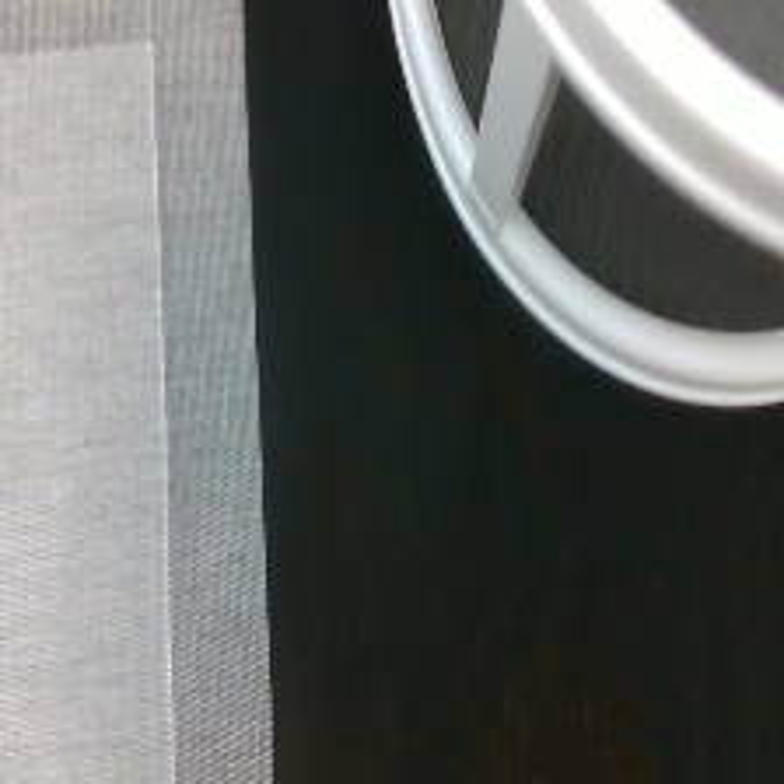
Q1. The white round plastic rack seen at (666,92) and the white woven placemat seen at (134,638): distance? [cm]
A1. 27.0 centimeters

